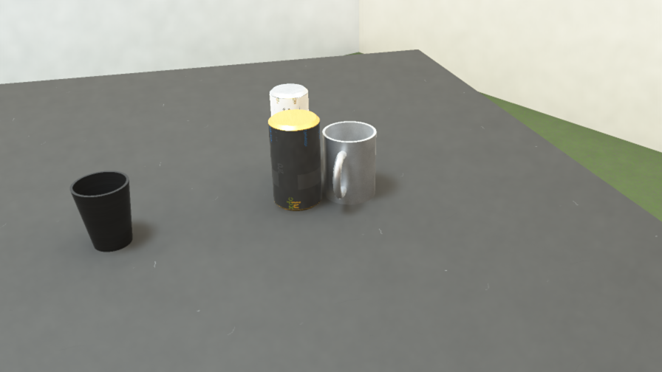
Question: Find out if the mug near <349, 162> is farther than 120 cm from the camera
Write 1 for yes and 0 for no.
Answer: 0

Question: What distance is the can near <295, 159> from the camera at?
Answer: 73.4 cm.

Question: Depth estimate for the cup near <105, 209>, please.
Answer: 66.3 cm.

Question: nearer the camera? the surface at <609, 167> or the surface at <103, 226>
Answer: The surface at <103, 226>.

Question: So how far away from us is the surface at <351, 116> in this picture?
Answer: 107.0 cm.

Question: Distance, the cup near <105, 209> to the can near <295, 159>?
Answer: 23.3 cm.

